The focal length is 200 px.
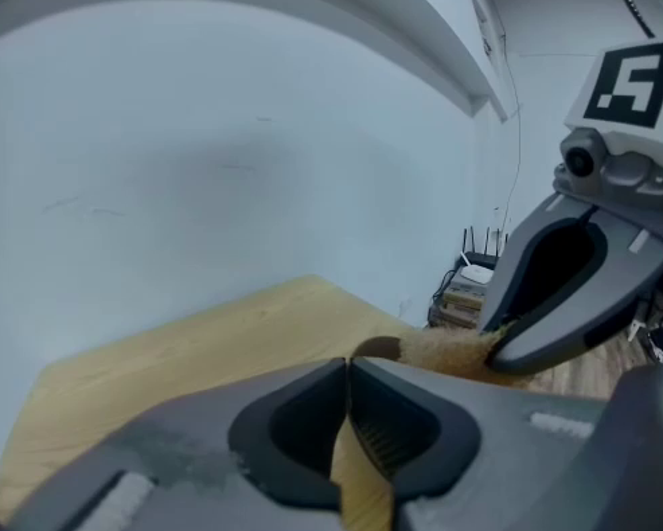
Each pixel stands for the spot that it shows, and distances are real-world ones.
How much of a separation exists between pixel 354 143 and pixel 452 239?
2.668 ft

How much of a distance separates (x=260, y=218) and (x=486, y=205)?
151.5cm

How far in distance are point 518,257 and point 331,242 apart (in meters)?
0.41

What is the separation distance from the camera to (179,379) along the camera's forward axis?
0.629 feet

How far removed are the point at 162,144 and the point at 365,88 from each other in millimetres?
476

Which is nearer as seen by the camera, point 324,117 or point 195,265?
point 195,265

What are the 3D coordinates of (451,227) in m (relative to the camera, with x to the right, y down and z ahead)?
(0.603, -0.185, 0.923)

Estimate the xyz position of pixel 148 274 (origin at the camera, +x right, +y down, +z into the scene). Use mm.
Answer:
(-302, 20, 273)

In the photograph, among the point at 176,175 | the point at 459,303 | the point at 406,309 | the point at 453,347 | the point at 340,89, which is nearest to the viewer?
the point at 453,347

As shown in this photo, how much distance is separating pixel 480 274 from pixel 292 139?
115.3cm

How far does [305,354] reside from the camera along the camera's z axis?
0.24 m

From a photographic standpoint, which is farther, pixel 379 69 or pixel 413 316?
pixel 413 316

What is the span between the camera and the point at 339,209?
473mm

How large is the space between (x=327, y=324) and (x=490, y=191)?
61.62 inches

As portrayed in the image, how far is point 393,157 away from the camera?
53.7cm

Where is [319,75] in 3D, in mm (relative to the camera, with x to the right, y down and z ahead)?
(-29, -408, 336)

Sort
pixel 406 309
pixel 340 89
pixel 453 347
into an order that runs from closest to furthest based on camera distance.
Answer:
pixel 453 347, pixel 340 89, pixel 406 309

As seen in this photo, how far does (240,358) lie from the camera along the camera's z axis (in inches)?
9.12

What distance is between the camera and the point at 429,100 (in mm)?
576

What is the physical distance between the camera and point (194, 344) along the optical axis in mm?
246

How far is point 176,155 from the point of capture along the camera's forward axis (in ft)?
0.83

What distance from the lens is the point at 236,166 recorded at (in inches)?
12.32
